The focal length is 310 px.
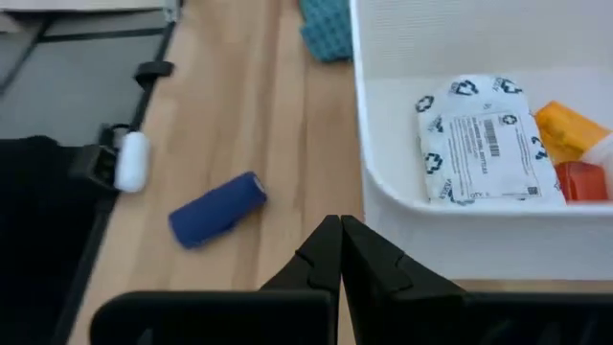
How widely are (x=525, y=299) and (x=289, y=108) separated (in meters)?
0.41

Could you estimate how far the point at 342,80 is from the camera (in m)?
0.44

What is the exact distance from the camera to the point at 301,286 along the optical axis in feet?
0.20

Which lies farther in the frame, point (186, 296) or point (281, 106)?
point (281, 106)

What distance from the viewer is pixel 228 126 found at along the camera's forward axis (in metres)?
0.42

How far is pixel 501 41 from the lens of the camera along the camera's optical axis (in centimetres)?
31.4

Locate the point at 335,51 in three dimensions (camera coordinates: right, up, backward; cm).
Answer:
(4.1, 18.0, -45.4)

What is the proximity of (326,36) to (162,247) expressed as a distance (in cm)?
35.8

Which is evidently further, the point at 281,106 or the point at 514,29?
the point at 281,106

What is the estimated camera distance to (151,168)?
1.322ft

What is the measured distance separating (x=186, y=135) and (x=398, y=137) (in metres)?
0.28

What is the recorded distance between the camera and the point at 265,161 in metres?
0.39

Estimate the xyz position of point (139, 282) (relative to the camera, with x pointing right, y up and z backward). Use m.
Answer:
(-0.183, -0.118, -0.335)

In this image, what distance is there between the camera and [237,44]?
1.655 ft

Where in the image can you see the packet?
[484,144]

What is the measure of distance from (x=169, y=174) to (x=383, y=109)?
27.6 centimetres

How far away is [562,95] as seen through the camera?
326 mm

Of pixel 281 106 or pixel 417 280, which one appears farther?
pixel 281 106
